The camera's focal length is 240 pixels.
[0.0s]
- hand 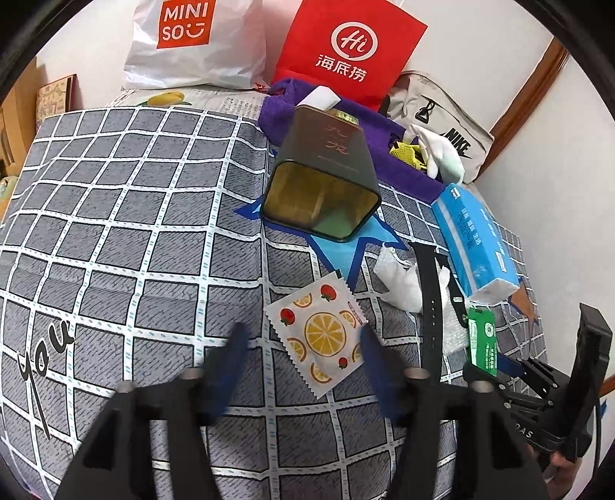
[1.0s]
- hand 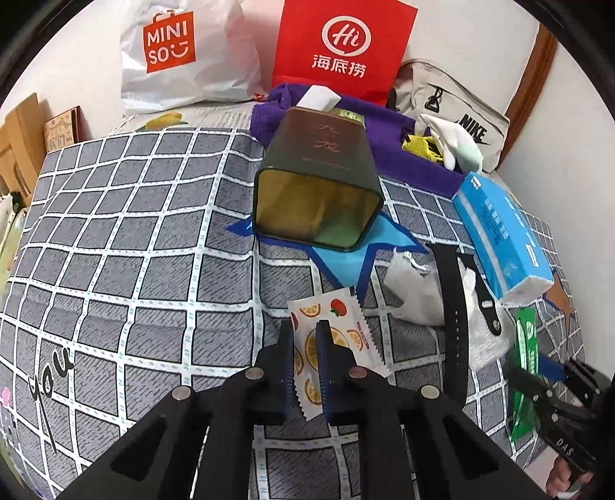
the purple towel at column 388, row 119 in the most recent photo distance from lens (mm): 361
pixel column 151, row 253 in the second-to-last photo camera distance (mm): 135
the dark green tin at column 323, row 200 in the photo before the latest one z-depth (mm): 166
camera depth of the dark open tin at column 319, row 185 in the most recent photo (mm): 132
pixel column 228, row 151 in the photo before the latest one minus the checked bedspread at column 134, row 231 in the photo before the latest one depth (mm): 61
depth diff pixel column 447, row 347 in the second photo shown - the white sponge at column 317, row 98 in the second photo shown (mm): -89
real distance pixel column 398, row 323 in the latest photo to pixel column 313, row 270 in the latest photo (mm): 70
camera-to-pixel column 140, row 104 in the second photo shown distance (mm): 258
